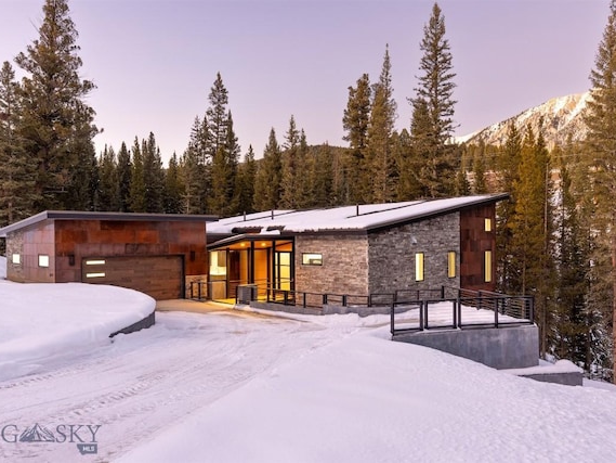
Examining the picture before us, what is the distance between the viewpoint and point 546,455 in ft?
17.9

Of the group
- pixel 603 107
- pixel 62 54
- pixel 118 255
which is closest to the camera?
pixel 118 255

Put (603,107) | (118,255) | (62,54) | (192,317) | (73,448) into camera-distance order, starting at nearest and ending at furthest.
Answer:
1. (73,448)
2. (192,317)
3. (118,255)
4. (603,107)
5. (62,54)

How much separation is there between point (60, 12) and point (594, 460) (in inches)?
1591

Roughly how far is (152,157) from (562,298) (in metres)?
49.0

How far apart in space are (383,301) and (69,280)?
12.3m

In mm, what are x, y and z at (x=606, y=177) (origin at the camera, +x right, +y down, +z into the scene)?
(14972, -2712, 22276)

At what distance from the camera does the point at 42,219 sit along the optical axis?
1804 cm

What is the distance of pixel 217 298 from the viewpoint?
21175mm

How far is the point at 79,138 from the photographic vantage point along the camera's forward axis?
3420 cm

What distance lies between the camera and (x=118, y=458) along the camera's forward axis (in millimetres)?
4689

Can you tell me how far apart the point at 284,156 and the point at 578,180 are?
31.4 m

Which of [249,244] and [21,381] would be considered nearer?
[21,381]

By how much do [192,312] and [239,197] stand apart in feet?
119

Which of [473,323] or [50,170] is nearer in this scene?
[473,323]

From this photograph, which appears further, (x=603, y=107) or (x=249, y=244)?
(x=603, y=107)

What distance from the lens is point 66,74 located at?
3399 cm

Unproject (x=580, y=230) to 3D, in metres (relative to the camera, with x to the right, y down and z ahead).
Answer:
(21.92, -0.09, 35.76)

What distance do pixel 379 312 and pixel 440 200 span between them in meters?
10.5

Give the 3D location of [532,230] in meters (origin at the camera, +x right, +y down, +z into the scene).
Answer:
(16.14, -0.08, 32.12)

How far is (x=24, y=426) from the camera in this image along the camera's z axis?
5.77 m

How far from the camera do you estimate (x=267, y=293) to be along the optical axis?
2036cm

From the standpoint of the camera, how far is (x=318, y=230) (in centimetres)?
1818
